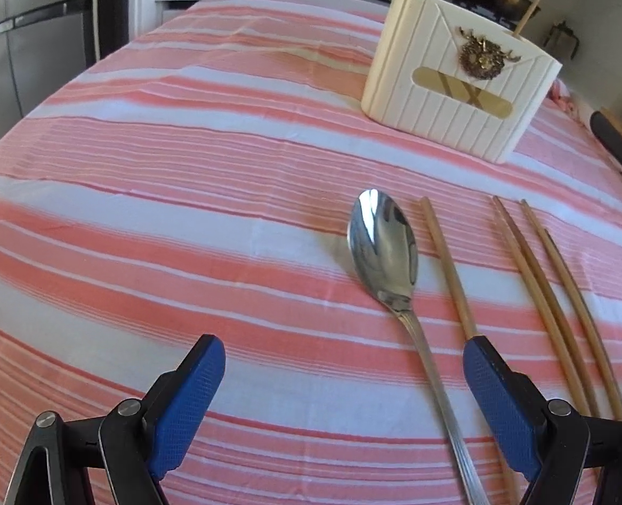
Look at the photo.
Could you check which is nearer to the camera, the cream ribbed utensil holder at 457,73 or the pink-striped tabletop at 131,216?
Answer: The pink-striped tabletop
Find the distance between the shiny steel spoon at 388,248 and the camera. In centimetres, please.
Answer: 16.2 cm
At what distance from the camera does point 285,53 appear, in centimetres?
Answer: 35.5 cm
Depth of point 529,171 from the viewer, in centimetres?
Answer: 28.6 cm
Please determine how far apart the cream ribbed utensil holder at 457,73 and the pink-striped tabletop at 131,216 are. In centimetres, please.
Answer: 26.0 cm
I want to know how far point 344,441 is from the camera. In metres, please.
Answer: 0.116 m
